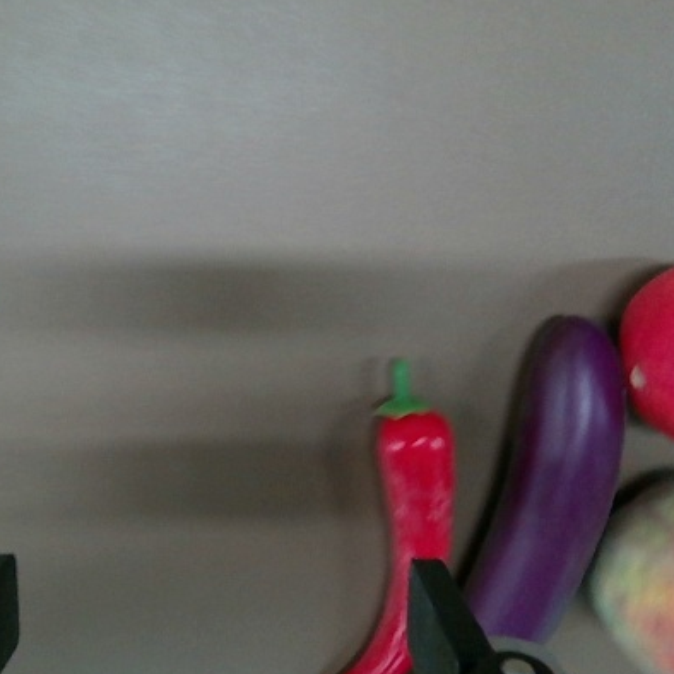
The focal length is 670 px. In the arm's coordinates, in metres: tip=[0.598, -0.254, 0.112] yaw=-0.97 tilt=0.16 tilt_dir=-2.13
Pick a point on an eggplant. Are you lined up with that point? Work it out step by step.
Eggplant: pixel (543, 536)
Going straight down, the gripper lands at: (213, 401)
Error right in the picture ≈ 0.132 m
Error up in the picture ≈ -0.052 m
Picture right, in the arm's axes = (cos(yaw), sin(yaw)) = (cos(-0.97), sin(-0.97)) = (0.565, -0.825)
Picture up, in the arm's axes = (-sin(yaw), cos(yaw)) = (0.825, 0.565)
Move = error right * picture right + error up * picture up = 0.132 * (0.565, -0.825) + (-0.052) * (0.825, 0.565) = (0.032, -0.138) m
New position = tip + move = (0.598, -0.254) + (0.032, -0.138) = (0.630, -0.392) m
Length of the move = sqrt(0.032^2 + (-0.138)^2) = 0.142 m
Lined up (within 0.02 m)? 0.142 >= 0.02, so no
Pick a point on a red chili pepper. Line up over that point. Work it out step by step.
Red chili pepper: pixel (413, 433)
Going straight down, the gripper lands at: (213, 401)
Error right in the picture ≈ 0.079 m
Error up in the picture ≈ -0.008 m
Picture right, in the arm's axes = (cos(yaw), sin(yaw)) = (cos(-0.97), sin(-0.97)) = (0.565, -0.825)
Picture up, in the arm's axes = (-sin(yaw), cos(yaw)) = (0.825, 0.565)
Move = error right * picture right + error up * picture up = 0.079 * (0.565, -0.825) + (-0.008) * (0.825, 0.565) = (0.038, -0.070) m
New position = tip + move = (0.598, -0.254) + (0.038, -0.070) = (0.636, -0.324) m
Length of the move = sqrt(0.038^2 + (-0.070)^2) = 0.080 m
Lined up to begin with (within 0.02 m)? 0.080 >= 0.02, so no
